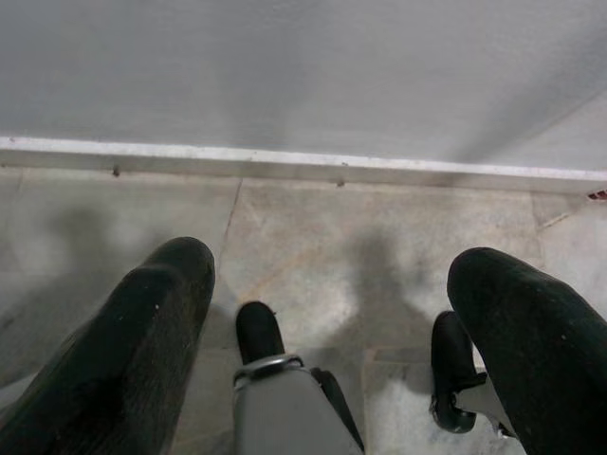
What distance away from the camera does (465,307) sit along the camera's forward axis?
0.318 feet

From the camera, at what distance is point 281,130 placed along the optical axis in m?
0.530

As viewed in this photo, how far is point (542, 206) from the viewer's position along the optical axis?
2.488 ft

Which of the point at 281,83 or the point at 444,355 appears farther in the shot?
the point at 444,355

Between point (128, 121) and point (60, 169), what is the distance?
24.2cm

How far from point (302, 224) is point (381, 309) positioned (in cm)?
20.7

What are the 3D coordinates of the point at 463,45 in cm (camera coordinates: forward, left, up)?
(35.0, -14.6, 16.6)

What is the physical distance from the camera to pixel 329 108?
1.537 feet

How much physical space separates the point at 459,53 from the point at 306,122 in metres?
0.206

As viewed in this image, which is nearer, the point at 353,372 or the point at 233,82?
the point at 233,82

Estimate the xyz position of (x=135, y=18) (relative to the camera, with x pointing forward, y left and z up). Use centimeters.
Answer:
(31.9, 14.0, 17.3)

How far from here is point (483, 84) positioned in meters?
0.412

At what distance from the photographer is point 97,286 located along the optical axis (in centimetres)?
64.0

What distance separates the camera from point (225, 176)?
69.0 centimetres

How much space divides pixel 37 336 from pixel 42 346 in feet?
0.062

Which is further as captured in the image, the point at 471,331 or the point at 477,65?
the point at 477,65

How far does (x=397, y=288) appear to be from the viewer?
693mm

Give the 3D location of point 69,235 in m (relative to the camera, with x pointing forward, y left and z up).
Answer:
(0.648, 0.394, -0.015)

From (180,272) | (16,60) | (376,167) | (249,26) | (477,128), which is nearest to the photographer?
(180,272)

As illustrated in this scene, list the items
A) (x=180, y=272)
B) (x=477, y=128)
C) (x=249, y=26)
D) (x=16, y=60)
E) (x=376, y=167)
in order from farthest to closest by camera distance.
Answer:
(x=376, y=167) → (x=477, y=128) → (x=16, y=60) → (x=249, y=26) → (x=180, y=272)

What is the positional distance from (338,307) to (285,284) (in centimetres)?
9.9

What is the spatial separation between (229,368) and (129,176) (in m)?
0.371

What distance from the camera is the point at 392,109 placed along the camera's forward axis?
0.468m
